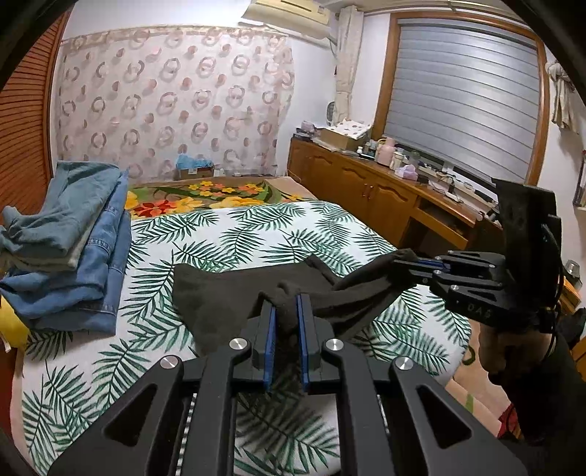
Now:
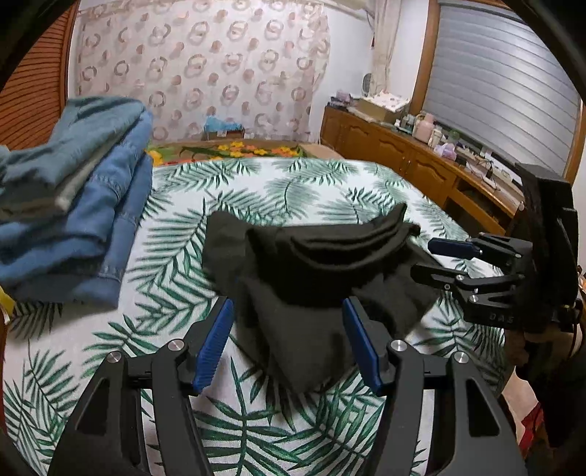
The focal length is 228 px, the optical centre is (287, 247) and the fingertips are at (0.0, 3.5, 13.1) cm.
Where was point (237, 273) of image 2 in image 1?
[194, 308]
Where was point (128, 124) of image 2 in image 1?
[110, 191]
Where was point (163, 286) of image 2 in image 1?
[146, 319]
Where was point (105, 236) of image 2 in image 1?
[103, 284]
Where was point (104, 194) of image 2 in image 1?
[100, 254]
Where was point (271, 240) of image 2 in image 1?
[221, 283]
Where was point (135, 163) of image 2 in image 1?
[118, 223]
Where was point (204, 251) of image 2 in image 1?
[173, 293]
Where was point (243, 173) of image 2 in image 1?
[203, 224]
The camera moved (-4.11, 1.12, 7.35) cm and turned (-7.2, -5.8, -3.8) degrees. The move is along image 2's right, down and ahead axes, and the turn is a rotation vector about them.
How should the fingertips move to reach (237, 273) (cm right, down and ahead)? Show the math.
Same point in image 1: (194, 308)
Lens distortion: too large to triangulate
Depth ≈ 15.5 cm
Right of the camera = (x - centre x) × depth / focal length = (237 - 287) × 15.5 / 228 = -3.4 cm
Down from the camera = (y - centre y) × depth / focal length = (273 - 247) × 15.5 / 228 = 1.8 cm
From the fingertips = (right, down, depth) - fingertips = (-3.4, 1.8, 15.5) - (0.0, 3.5, 13.1) = (-3.4, -1.7, 2.4) cm
Is that point where the fingertips would close? no
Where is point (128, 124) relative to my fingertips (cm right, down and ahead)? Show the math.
Same point in image 1: (110, 191)
Lens distortion: too large to triangulate
Depth ≈ 17.5 cm
Right of the camera ≈ -17.3 cm
Down from the camera ≈ -13.3 cm
From the fingertips = (right, down, depth) - fingertips = (-17.3, -13.3, 17.5) - (0.0, 3.5, 13.1) = (-17.3, -16.8, 4.4) cm
Is that point where the fingertips would close? no
